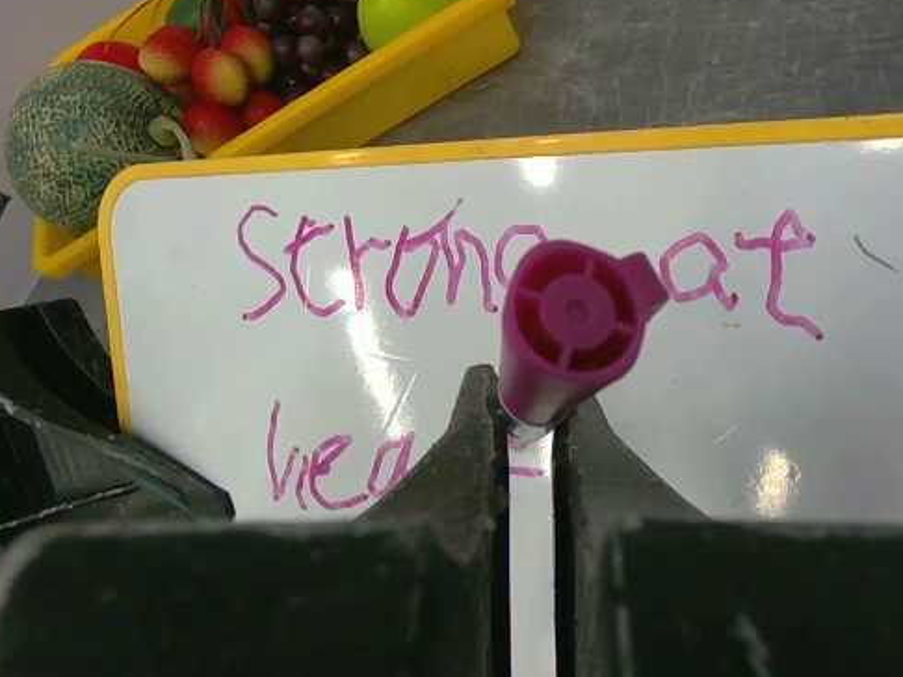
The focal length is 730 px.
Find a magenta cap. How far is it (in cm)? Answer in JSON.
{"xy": [578, 307], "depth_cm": 6.5}
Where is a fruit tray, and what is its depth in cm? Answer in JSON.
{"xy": [467, 39], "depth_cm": 46.1}
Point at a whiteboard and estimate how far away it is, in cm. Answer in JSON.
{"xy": [896, 337], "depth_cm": 17.6}
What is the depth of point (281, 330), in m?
0.249
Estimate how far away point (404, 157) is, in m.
0.222
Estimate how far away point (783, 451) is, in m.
0.190
